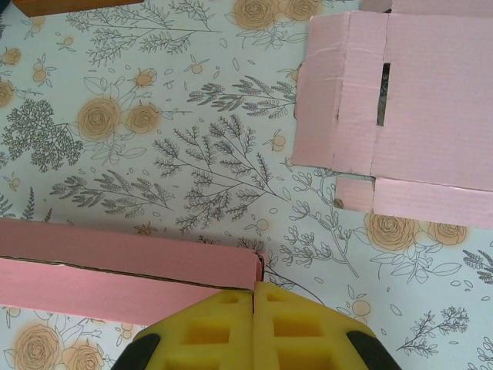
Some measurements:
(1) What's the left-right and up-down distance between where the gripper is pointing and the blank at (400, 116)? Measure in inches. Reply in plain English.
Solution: In the plane perpendicular to the gripper's axis, the tool must move to align with the blank at (400, 116) by 4.6 inches right and 0.9 inches up.
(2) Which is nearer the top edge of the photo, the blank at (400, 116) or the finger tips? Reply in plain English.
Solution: The blank at (400, 116) is nearer the top of the photo than the finger tips.
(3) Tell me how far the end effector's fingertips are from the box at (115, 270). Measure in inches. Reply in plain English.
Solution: The straight-line distance between the gripper tips and the box at (115, 270) is 1.9 inches.
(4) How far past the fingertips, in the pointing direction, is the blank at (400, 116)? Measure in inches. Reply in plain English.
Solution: Looking down the gripper's axis, the fingertips are behind the blank at (400, 116) by 6.3 inches.
